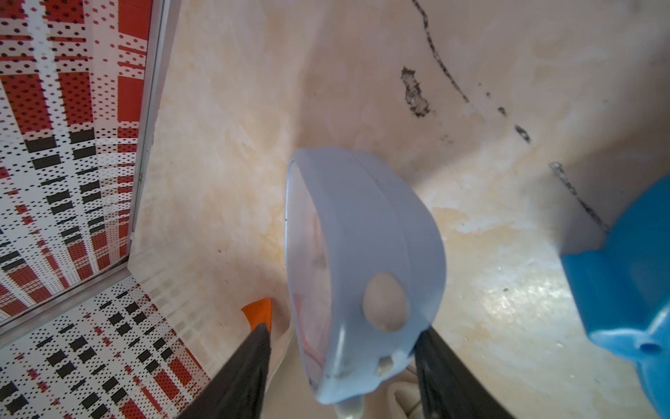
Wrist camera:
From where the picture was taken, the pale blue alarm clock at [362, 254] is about 7.2 cm away.
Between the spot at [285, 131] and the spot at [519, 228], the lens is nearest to the spot at [519, 228].
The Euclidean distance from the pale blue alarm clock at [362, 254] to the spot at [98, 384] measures 77.5 cm.
